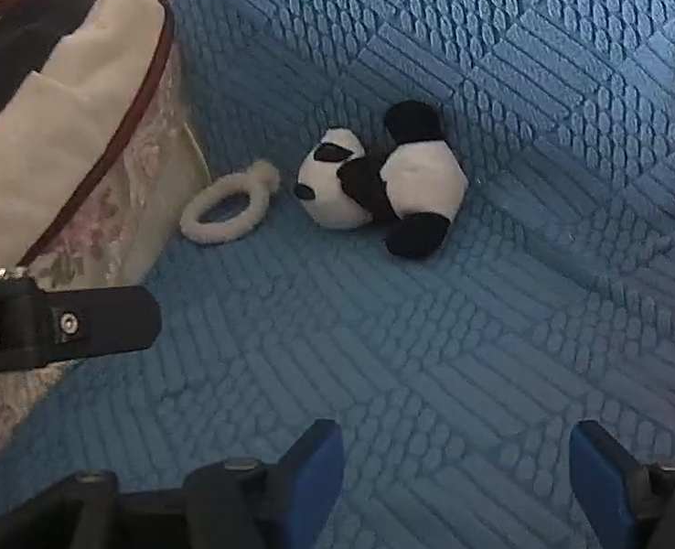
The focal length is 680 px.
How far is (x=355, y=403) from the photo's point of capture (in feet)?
1.089

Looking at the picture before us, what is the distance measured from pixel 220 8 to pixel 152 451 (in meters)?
0.284

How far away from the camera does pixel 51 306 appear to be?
0.158 metres

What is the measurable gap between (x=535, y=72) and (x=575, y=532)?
0.253 meters

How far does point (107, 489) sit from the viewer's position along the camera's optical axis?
0.087 meters

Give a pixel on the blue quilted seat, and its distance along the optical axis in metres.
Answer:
(436,330), 0.358 metres

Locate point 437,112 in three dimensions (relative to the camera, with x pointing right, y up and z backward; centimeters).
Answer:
(6.2, 10.3, -41.7)

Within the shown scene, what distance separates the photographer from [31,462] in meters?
0.351

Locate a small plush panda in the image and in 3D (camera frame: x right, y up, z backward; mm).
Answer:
[386,179], at (29, 58, -410)

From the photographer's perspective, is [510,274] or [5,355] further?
[510,274]

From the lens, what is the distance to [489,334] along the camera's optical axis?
34.5cm

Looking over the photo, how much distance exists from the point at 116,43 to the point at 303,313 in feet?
0.734

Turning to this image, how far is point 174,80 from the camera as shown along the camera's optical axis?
1.505 feet

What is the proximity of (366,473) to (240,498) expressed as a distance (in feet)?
0.730

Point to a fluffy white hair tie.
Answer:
[228, 207]

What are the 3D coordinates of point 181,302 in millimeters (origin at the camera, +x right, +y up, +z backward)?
(-101, -18, -430)

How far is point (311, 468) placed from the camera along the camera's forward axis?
10.6 centimetres

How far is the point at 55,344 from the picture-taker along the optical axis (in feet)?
0.520

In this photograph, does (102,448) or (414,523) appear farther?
(102,448)
